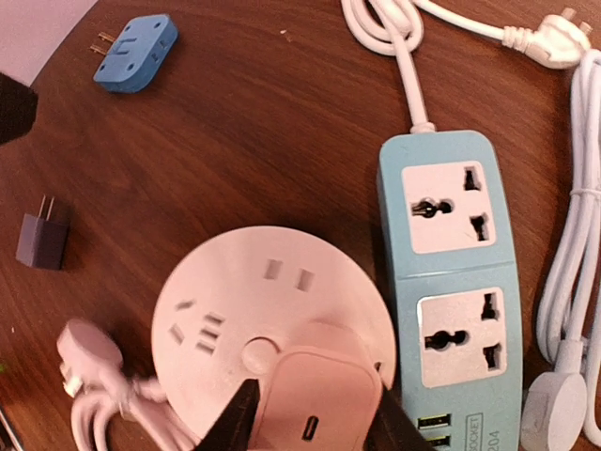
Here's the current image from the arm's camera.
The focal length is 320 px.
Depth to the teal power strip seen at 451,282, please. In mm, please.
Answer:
106
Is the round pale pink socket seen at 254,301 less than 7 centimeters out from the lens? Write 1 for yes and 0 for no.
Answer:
0
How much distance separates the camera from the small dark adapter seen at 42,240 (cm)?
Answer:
16.2
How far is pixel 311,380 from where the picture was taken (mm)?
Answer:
69
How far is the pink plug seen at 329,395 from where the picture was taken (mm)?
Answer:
68
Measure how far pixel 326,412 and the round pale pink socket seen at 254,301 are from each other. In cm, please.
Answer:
5.8
